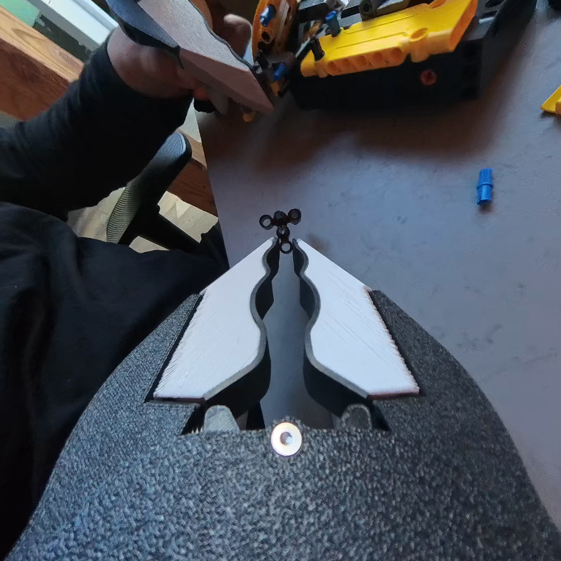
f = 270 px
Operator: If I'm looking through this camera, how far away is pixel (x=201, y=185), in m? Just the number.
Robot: 1.053
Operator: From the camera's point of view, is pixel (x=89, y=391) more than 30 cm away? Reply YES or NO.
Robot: NO.
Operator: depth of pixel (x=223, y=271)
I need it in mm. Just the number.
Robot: 325
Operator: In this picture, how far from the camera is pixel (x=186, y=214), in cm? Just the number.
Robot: 173.0
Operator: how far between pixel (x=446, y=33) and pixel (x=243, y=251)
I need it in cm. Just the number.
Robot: 15.6
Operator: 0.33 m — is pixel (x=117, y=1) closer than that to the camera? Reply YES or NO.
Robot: YES.
